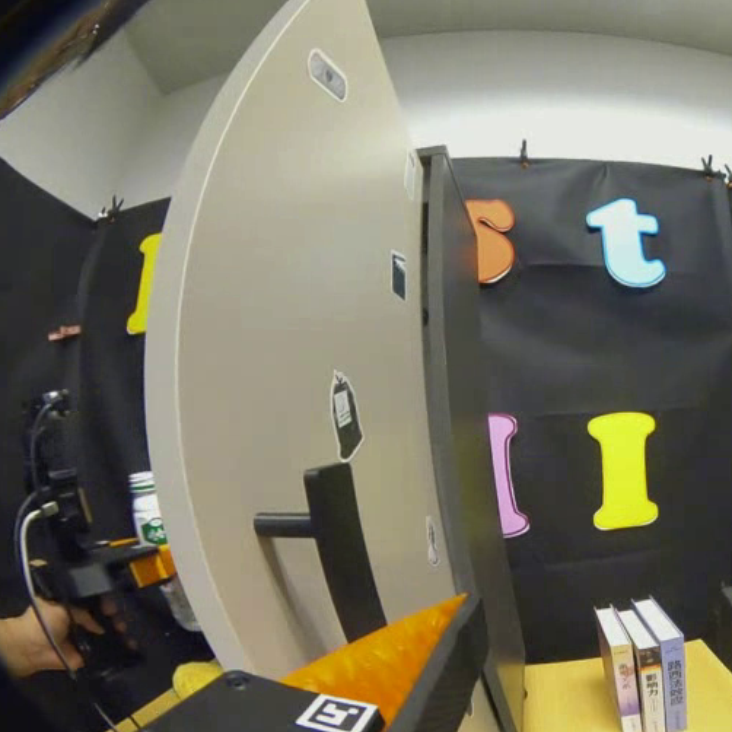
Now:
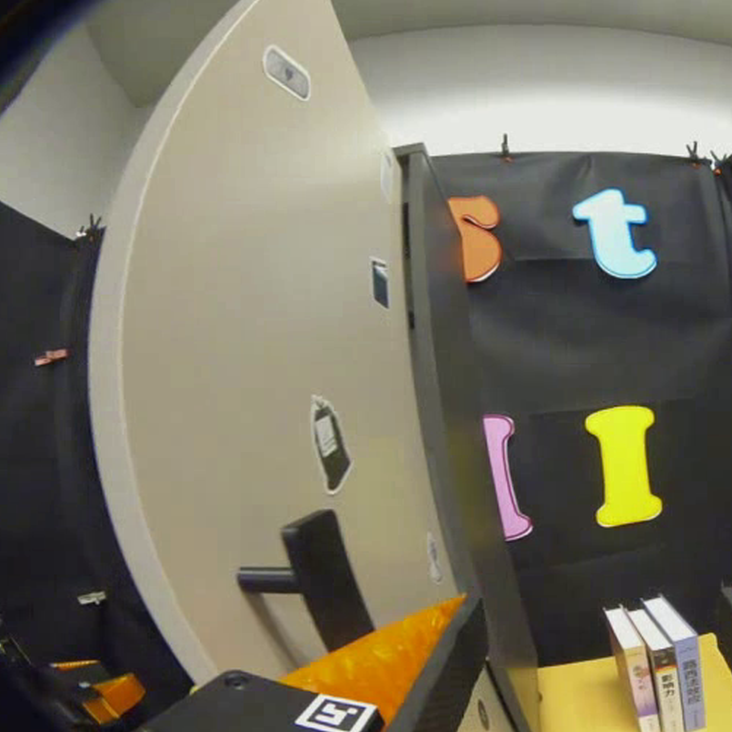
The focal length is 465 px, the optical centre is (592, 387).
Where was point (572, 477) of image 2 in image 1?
[571, 479]
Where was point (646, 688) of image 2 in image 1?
[630, 688]
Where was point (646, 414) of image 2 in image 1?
[648, 421]
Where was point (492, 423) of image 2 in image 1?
[496, 422]
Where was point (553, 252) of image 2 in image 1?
[565, 258]
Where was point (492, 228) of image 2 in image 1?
[506, 231]
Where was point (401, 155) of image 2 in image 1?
[424, 156]
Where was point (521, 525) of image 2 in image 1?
[518, 523]
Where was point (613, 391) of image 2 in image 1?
[616, 397]
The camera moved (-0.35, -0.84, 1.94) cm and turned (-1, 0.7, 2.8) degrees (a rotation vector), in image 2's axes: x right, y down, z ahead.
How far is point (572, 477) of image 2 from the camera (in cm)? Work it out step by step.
Match in image 1: (571, 479)
Lens distortion: too large to triangulate
Estimated depth ≈ 104.7 cm
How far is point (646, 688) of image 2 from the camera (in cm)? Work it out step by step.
Match in image 1: (630, 688)
Lens distortion: too large to triangulate
Estimated depth ≈ 52.2 cm
